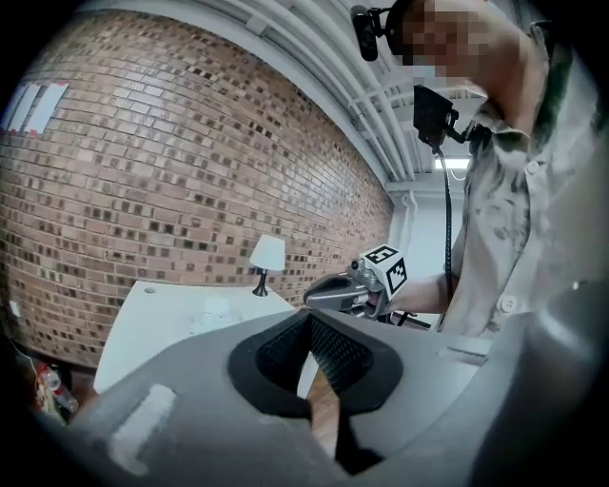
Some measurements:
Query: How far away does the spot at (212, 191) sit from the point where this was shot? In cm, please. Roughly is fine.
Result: ~64 centimeters
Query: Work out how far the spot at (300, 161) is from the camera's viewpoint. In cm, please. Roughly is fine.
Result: ~98 centimeters
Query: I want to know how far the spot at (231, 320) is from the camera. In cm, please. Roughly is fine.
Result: ~45 centimeters
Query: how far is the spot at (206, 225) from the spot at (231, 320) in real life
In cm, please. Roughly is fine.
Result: ~48 centimeters
